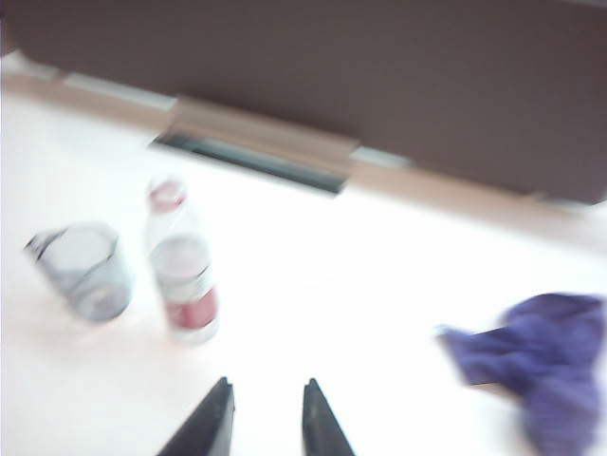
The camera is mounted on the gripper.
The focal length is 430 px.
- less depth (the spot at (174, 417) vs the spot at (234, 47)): the spot at (174, 417)
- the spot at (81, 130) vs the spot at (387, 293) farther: the spot at (81, 130)
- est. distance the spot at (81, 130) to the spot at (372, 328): 682 millimeters
